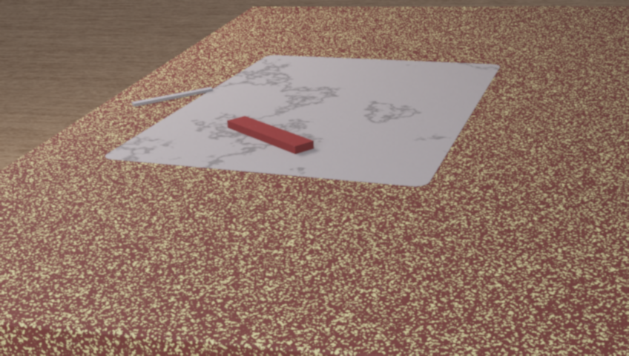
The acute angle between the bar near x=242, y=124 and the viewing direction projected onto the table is 38 deg.
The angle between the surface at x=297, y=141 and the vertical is 89 deg.
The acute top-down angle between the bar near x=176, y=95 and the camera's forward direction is 60 deg.
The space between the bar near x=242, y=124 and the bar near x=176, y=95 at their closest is 144 mm.
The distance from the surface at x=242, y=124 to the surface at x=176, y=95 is 174 mm.
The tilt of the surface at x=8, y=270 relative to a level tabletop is 0 deg.
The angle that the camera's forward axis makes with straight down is 69 deg.
